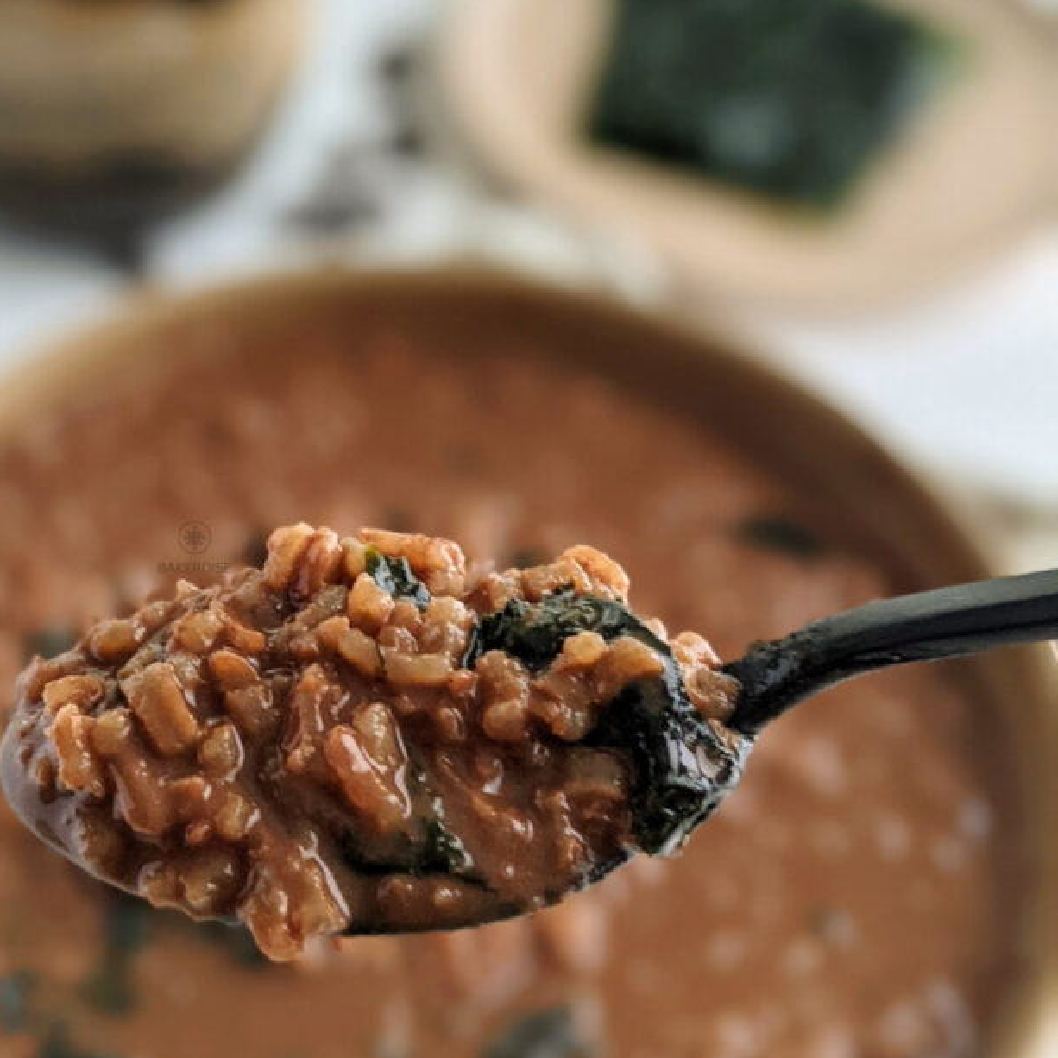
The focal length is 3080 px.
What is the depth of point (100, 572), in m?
0.442
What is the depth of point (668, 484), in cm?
46.9
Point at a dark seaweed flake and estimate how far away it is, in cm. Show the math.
Location: (554, 627)
Edges: (473, 637), (639, 618)
Span in the image = √((639 − 473)² + (637 − 618)²) = 167 px
Real span ≈ 1.7 cm
Depth = focal length × real span / span in the image = 3080 × 1.7 / 167 = 31.4 cm
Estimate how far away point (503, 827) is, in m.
0.319
